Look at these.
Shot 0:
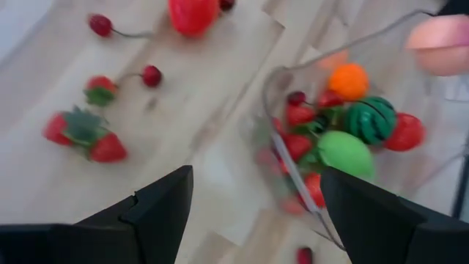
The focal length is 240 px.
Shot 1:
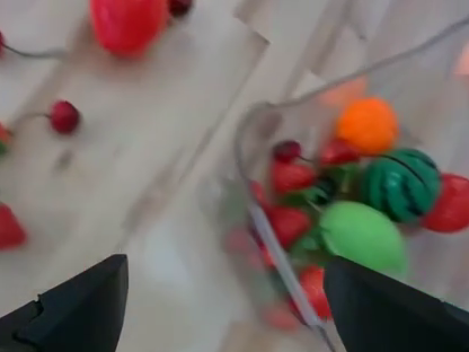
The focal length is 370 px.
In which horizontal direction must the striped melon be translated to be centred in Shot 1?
left

